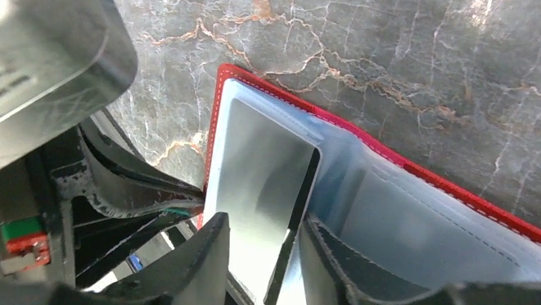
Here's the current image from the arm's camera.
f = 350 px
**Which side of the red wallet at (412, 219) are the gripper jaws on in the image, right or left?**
Left.

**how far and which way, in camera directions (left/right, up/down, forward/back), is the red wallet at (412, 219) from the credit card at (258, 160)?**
Right: 0.050 m; down: 0.021 m; back: 0.042 m.

